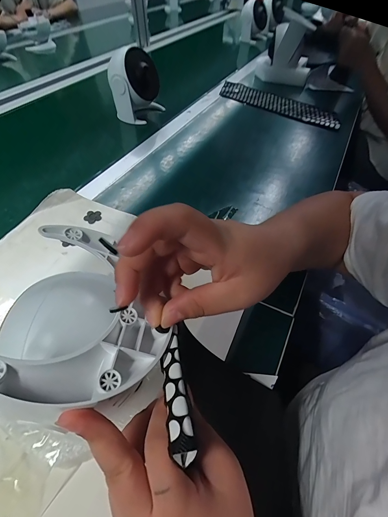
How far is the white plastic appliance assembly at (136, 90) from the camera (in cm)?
62.7
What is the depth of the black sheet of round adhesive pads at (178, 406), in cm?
15.5
